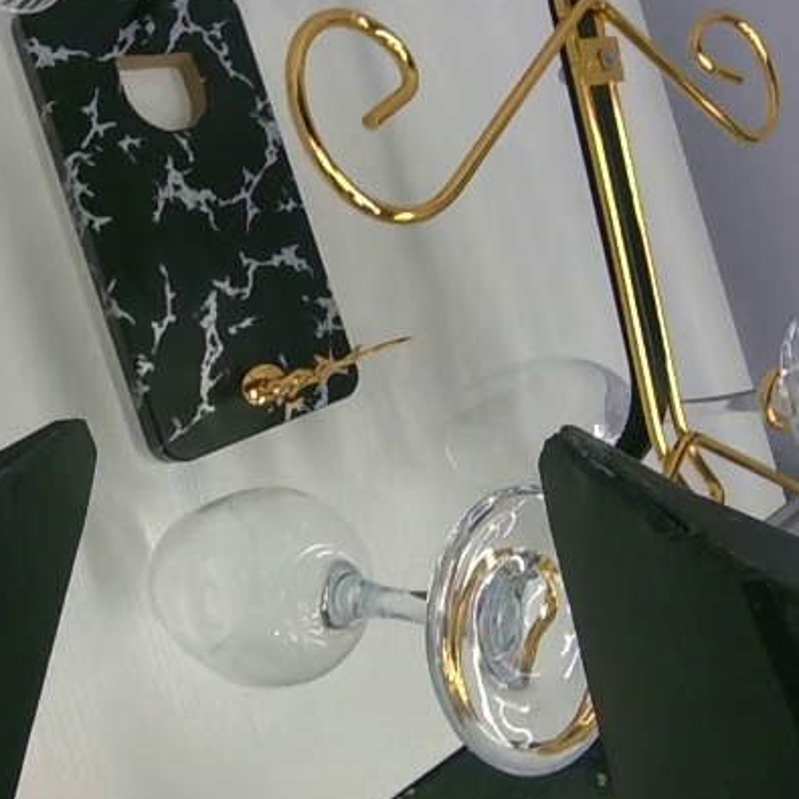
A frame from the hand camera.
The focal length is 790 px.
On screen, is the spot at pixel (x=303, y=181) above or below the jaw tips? In the picture, the spot at pixel (x=303, y=181) is above the jaw tips.
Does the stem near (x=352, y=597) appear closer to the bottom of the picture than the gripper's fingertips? Yes.
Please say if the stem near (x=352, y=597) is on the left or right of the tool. Right, as far as I can tell.
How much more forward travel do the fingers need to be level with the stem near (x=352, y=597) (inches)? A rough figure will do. 1 in more.
